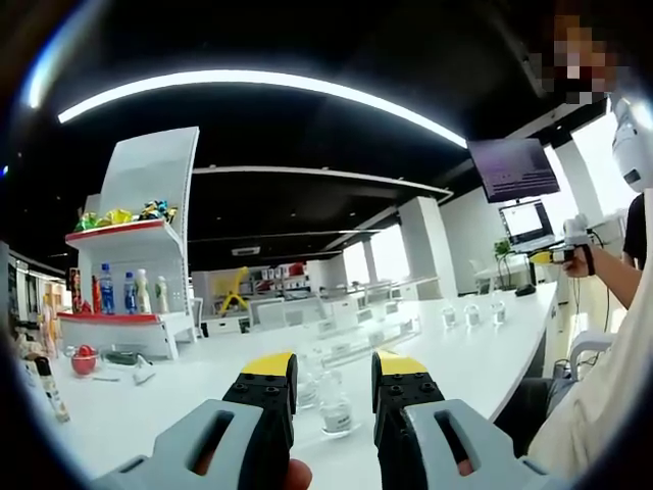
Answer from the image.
Who's farther from the camera here, pixel column 305, row 177 or pixel column 321, row 225?
A: pixel column 321, row 225 B: pixel column 305, row 177
Answer: A
What's the distance to pixel column 504, row 273 from the camera position?
A: 12.09 metres B: 3.36 metres C: 1.77 metres D: 6.38 metres
Answer: C
What's the depth to pixel column 246, row 282?
A: 9.16 metres B: 14.61 metres C: 5.74 metres D: 3.60 metres
Answer: C
